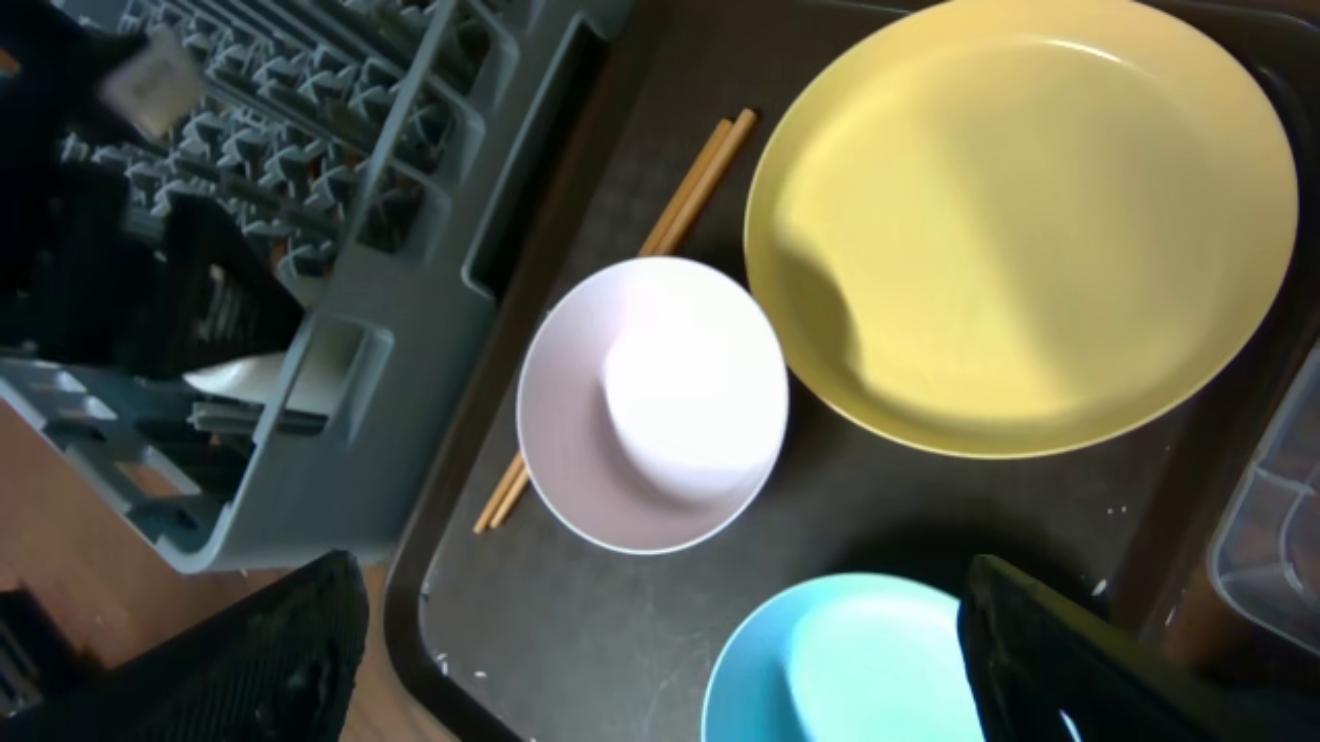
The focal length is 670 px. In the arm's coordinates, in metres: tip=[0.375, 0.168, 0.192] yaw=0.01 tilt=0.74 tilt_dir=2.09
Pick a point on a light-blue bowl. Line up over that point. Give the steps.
Light-blue bowl: at (840, 668)
Spot straight below the gripper: (853, 543)
Gap right in the picture ≈ -0.006 m
Gap up in the picture ≈ -0.049 m
Picture right, in the arm's axes = (cos(yaw), sin(yaw)) = (cos(0.01), sin(0.01)) = (1.000, 0.010)
Picture up, in the arm's axes = (-sin(yaw), cos(yaw)) = (-0.010, 1.000)
Move = gap right × picture right + gap up × picture up = -0.006 × (1.000, 0.010) + (-0.049) × (-0.010, 1.000) = (-0.006, -0.049) m
Target = tip + move = (0.375, 0.168) + (-0.006, -0.049) = (0.369, 0.119) m
Distance to move = √((-0.006)² + (-0.049)²) = 0.049 m
Lined up already (within 0.02 m)? 0.049 ≥ 0.02, so no
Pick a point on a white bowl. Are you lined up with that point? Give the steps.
White bowl: at (652, 388)
Spot straight below the gripper: (853, 543)
Gap right in the picture ≈ -0.088 m
Gap up in the picture ≈ 0.069 m
Picture right, in the arm's axes = (cos(yaw), sin(yaw)) = (cos(0.01), sin(0.01)) = (1.000, 0.010)
Picture up, in the arm's axes = (-sin(yaw), cos(yaw)) = (-0.010, 1.000)
Move = gap right × picture right + gap up × picture up = -0.088 × (1.000, 0.010) + 0.069 × (-0.010, 1.000) = (-0.089, 0.068) m
Target = tip + move = (0.375, 0.168) + (-0.089, 0.068) = (0.286, 0.236) m
Distance to move = √((-0.089)² + 0.068²) = 0.112 m
Lined up (within 0.02 m)? 0.112 ≥ 0.02, so no
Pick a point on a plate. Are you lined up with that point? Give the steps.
Plate: at (1024, 203)
Spot straight below the gripper: (853, 543)
Gap right in the picture ≈ 0.073 m
Gap up in the picture ≈ 0.133 m
Picture right, in the arm's axes = (cos(yaw), sin(yaw)) = (cos(0.01), sin(0.01)) = (1.000, 0.010)
Picture up, in the arm's axes = (-sin(yaw), cos(yaw)) = (-0.010, 1.000)
Move = gap right × picture right + gap up × picture up = 0.073 × (1.000, 0.010) + 0.133 × (-0.010, 1.000) = (0.072, 0.134) m
Target = tip + move = (0.375, 0.168) + (0.072, 0.134) = (0.447, 0.302) m
Distance to move = √(0.072² + 0.134²) = 0.152 m
Lined up (within 0.02 m)? 0.152 ≥ 0.02, so no
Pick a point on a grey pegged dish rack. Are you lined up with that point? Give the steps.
Grey pegged dish rack: at (427, 71)
Spot straight below the gripper: (853, 543)
Gap right in the picture ≈ -0.152 m
Gap up in the picture ≈ 0.195 m
Picture right, in the arm's axes = (cos(yaw), sin(yaw)) = (cos(0.01), sin(0.01)) = (1.000, 0.010)
Picture up, in the arm's axes = (-sin(yaw), cos(yaw)) = (-0.010, 1.000)
Move = gap right × picture right + gap up × picture up = -0.152 × (1.000, 0.010) + 0.195 × (-0.010, 1.000) = (-0.154, 0.193) m
Target = tip + move = (0.375, 0.168) + (-0.154, 0.193) = (0.221, 0.361) m
Distance to move = √((-0.154)² + 0.193²) = 0.247 m
Lined up (within 0.02 m)? 0.247 ≥ 0.02, so no
